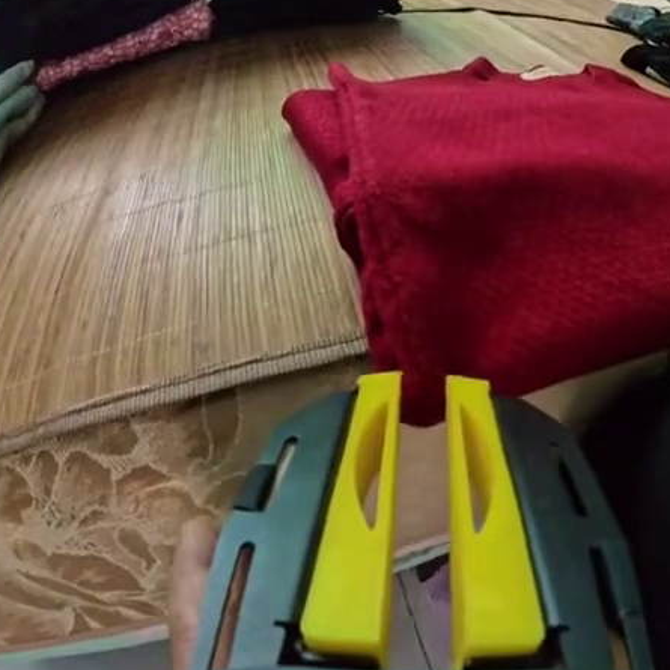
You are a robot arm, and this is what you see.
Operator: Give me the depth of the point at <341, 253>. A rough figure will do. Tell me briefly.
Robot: Looking through the camera, the point at <341, 253> is about 0.31 metres away.
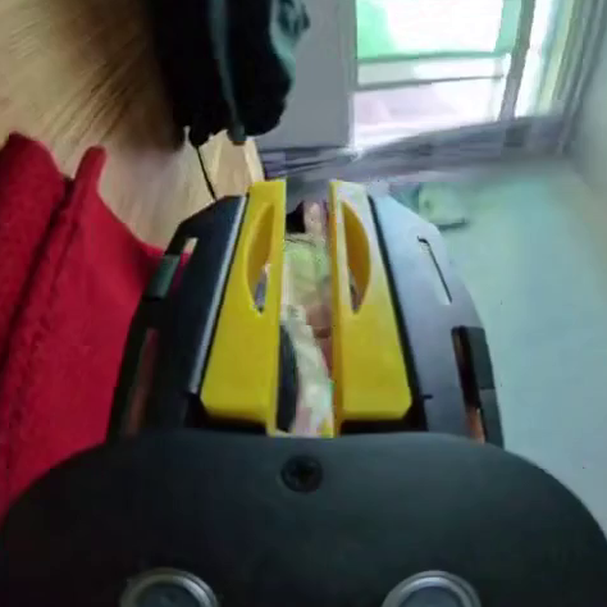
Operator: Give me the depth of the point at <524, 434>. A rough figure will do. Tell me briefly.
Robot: Looking through the camera, the point at <524, 434> is about 2.11 metres away.
